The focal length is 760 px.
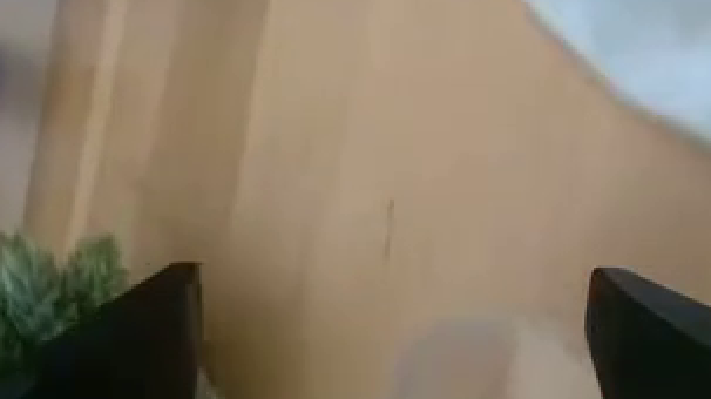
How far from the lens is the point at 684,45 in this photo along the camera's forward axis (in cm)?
23.2

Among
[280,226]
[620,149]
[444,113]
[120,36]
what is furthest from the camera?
[120,36]

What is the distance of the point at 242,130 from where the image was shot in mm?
333

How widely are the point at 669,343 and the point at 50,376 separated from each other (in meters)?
0.07

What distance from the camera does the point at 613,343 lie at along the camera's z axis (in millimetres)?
101

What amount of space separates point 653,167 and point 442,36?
0.09 meters

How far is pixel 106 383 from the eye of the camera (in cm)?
7.0

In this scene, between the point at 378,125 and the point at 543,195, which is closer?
the point at 543,195

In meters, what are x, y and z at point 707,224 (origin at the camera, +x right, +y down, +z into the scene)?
(0.115, 0.008, 0.257)

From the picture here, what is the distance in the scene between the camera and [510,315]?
0.28 m

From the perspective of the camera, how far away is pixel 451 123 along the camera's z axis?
0.967 ft

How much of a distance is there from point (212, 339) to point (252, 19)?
143 mm

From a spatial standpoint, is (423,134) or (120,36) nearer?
(423,134)

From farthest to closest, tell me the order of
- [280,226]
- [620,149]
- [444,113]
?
[280,226] → [444,113] → [620,149]

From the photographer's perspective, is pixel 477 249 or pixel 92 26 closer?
pixel 477 249

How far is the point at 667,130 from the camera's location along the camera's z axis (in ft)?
0.86

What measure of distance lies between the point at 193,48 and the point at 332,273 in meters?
0.12

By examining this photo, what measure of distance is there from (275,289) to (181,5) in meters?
0.14

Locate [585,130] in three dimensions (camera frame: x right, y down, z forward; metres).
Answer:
(0.081, -0.025, 0.274)

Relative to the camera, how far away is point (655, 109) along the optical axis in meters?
0.24

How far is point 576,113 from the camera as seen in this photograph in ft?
0.90

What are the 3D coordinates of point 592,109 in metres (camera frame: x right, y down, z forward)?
(0.083, -0.032, 0.273)

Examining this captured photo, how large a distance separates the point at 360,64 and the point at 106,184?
143mm
